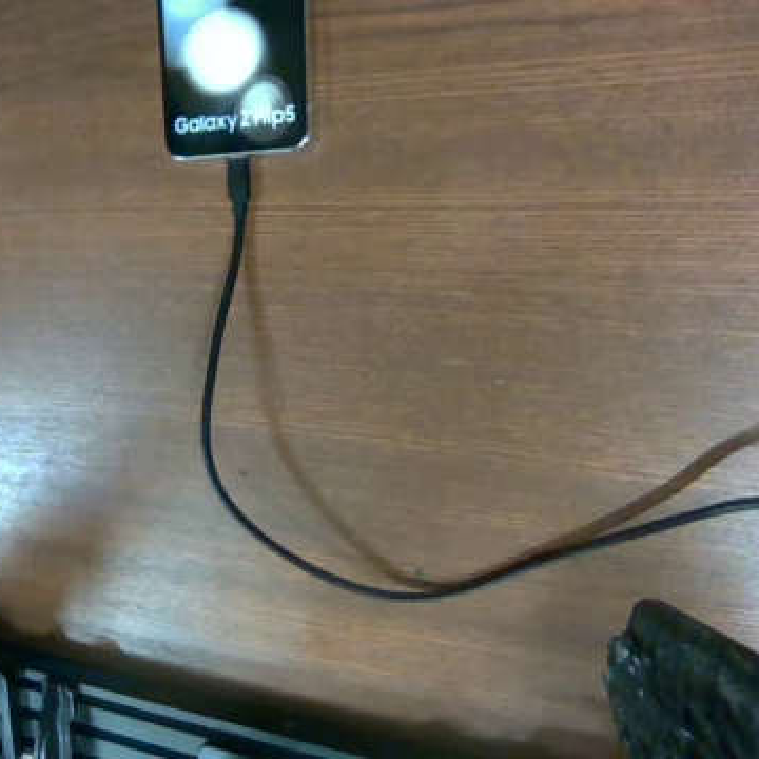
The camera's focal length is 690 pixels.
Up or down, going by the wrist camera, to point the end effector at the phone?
up

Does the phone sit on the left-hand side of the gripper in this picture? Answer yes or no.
yes

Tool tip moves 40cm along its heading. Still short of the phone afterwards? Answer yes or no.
no

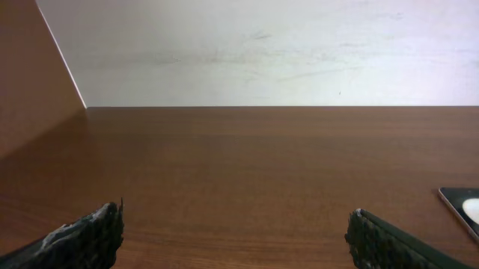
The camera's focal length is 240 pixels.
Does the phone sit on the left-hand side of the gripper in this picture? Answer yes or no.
no

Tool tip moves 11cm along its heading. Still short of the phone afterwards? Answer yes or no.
yes

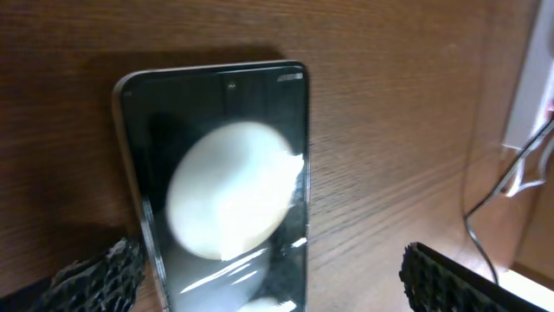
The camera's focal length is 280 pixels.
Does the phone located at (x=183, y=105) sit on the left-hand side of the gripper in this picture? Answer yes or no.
yes

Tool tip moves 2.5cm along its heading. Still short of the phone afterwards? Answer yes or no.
no

